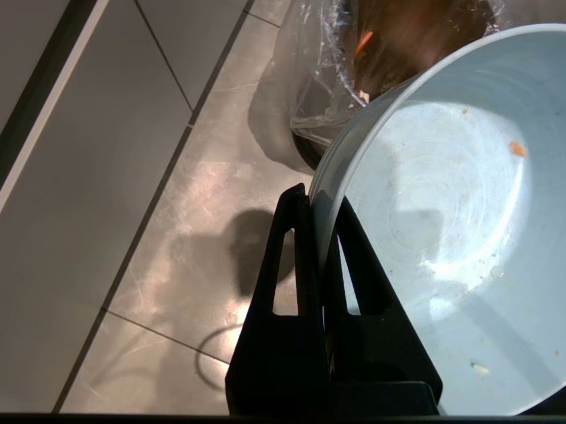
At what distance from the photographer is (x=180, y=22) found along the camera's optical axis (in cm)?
41.2

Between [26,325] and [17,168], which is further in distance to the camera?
[26,325]

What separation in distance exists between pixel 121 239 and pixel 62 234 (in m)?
0.171

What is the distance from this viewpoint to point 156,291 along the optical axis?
672 millimetres

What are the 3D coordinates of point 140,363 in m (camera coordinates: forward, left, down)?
(0.660, 0.250, 0.263)

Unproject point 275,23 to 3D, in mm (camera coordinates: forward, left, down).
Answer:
(733, 17, -356)

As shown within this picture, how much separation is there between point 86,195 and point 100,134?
0.063 m

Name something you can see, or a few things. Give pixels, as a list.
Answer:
- dish [491,235]

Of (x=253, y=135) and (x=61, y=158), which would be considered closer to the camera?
(x=61, y=158)

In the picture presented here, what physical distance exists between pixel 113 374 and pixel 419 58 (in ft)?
2.279

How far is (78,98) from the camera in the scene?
29.4cm

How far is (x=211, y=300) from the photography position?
2.230ft

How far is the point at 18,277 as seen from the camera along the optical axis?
0.314 meters

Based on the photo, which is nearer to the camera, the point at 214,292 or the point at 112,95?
the point at 112,95

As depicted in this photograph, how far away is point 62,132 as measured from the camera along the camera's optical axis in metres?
0.292

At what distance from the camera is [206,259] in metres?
0.683

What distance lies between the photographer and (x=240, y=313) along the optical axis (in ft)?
2.245

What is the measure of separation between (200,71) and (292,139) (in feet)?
0.727
